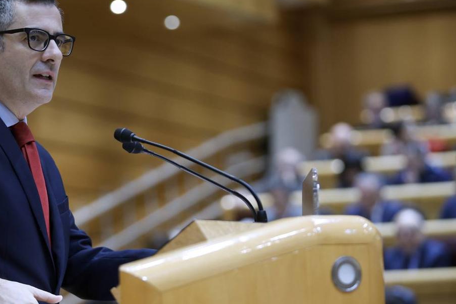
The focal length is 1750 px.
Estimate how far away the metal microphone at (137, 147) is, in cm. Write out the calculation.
Edges: (115, 130), (266, 212)
True size across the view ≈ 30.4 cm
Size in the image = √((266 - 115)² + (212 - 130)²) = 172 px
Distance = focal length × true size / size in the image = 1750 × 30.4 / 172 = 309.3 cm
